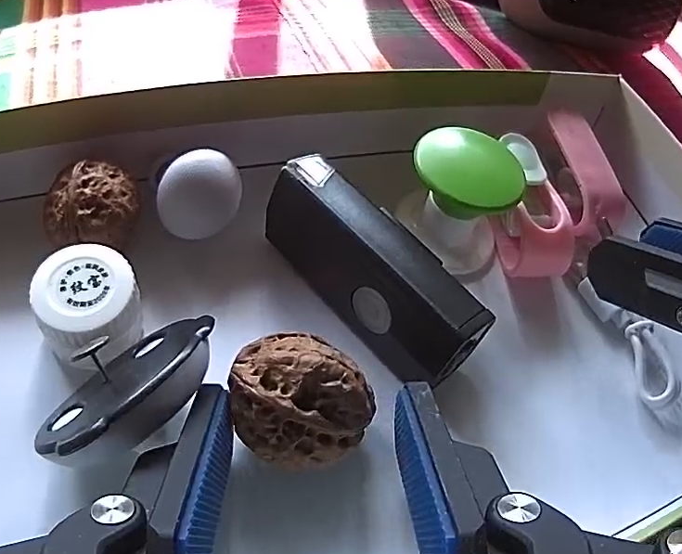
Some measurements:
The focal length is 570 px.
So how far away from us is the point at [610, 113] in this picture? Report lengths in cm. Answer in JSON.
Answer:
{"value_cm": 20.6}
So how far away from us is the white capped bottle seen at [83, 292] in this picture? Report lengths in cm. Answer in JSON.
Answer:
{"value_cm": 12.5}
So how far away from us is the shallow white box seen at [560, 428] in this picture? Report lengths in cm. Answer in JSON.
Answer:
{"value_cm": 14.6}
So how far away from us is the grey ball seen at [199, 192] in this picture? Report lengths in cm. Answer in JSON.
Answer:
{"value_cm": 15.0}
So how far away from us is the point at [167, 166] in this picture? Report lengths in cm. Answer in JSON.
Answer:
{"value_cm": 15.0}
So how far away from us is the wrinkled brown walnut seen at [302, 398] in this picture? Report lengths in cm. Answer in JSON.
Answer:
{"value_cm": 11.2}
